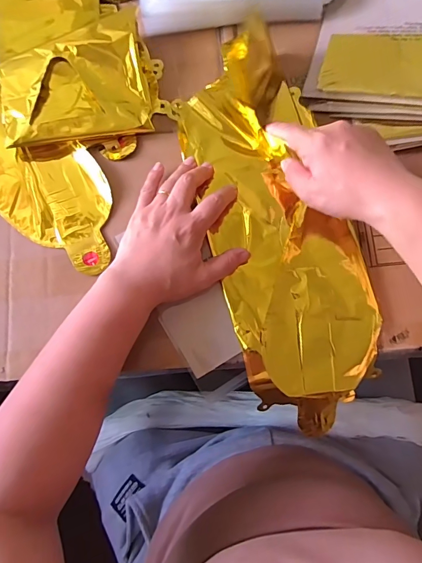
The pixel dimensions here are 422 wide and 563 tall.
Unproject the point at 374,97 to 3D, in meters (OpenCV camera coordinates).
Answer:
(0.172, -0.194, 0.410)

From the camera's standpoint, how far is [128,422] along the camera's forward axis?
530mm

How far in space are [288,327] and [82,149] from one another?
28.4 cm

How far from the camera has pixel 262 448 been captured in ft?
1.523

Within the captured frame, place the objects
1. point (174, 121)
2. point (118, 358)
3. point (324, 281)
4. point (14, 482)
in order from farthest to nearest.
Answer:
point (174, 121) > point (324, 281) > point (118, 358) > point (14, 482)

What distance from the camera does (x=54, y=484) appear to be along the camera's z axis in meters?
0.277

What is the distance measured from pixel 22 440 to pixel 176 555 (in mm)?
200

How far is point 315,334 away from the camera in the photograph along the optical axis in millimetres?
379

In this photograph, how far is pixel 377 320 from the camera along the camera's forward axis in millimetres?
377

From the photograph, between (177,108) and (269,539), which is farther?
(177,108)

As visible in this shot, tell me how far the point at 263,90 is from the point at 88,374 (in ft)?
1.066

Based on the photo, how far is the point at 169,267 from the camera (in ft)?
1.146

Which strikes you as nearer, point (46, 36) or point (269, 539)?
point (269, 539)

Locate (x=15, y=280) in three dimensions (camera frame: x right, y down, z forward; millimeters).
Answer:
(-197, -1, 392)

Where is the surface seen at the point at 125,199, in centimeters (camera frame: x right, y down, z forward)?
(-9.1, -8.7, 41.1)

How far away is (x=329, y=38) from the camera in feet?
1.454

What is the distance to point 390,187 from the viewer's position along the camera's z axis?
306 mm

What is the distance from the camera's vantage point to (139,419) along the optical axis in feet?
1.737

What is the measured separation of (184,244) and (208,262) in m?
0.032

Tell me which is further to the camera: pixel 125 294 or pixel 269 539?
pixel 125 294

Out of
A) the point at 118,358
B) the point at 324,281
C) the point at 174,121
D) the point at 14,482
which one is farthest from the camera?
the point at 174,121

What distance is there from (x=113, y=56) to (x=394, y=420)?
568 millimetres

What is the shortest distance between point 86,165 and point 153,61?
0.517 ft
